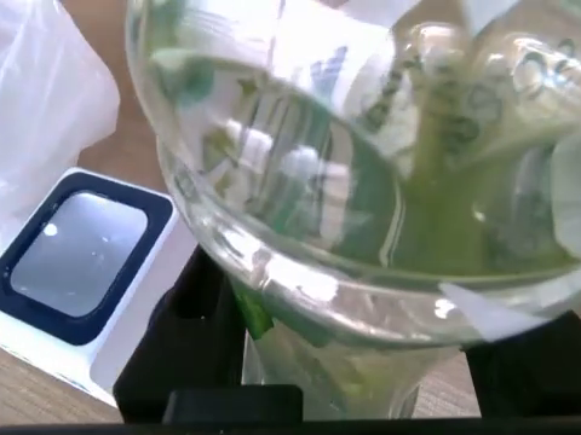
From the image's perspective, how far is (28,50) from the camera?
293 mm

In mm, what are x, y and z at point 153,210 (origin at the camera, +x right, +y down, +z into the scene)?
(-86, -4, 252)

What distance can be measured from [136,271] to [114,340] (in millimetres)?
39

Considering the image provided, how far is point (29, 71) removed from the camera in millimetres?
293

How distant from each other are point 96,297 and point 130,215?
0.178ft

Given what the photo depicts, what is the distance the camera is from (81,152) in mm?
348

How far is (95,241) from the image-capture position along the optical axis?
0.244 meters

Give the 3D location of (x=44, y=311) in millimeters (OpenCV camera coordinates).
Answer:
(-132, 51, 217)

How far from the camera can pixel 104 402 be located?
22.3 centimetres

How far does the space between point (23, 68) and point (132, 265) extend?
0.176 m

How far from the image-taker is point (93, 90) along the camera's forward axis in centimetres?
33.8

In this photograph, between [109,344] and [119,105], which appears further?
[119,105]

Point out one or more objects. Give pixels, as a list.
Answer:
- bottle [408,181]

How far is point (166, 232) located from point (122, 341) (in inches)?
2.61

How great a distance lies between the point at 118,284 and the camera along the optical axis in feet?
0.753

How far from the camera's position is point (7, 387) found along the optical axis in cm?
23.2
